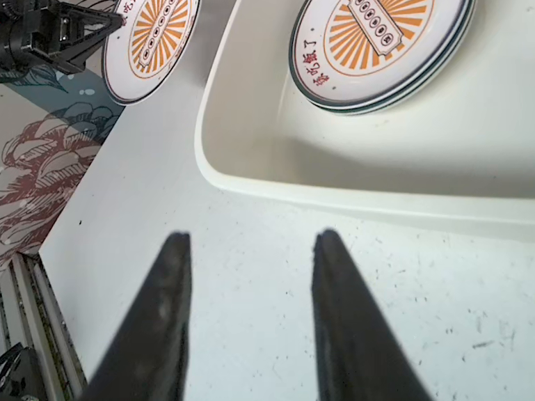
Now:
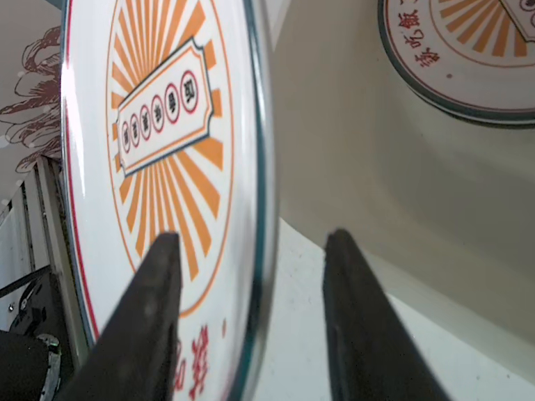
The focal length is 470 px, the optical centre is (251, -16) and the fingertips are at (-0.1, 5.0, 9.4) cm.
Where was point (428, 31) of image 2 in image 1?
[322, 62]
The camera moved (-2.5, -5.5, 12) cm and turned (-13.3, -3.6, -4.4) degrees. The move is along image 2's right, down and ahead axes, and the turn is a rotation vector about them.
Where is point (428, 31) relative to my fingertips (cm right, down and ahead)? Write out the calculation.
Match in image 1: (322, 62)
Lens distortion: small
With the camera's turn undone = (322, 62) rotated by (13.3, 3.6, 4.4) degrees = (350, -41)
Parallax in x = 350 - 428 = -78 px
Pixels from centre = 350 - 251 = 99 px
Depth = (focal length * move right - pixels from centre * move ahead) / parallax = (470 * (-2.5) - 99 * 12) / (-78) = (-1175 - 1188) / (-78) = -2363 / (-78) = 30.3 cm
Right of the camera = (x - centre x) * depth / focal length = (428 - 251) * 30.3 / 470 = 11.4 cm
Down from the camera = (y - centre y) * depth / focal length = (31 - (-16)) * 30.3 / 470 = 3.0 cm
From the fingertips = (right, down, depth) - fingertips = (11.4, 3.0, 30.3) - (-0.1, 5.0, 9.4) = (11.5, -2.0, 20.9) cm
Between the fingers? no
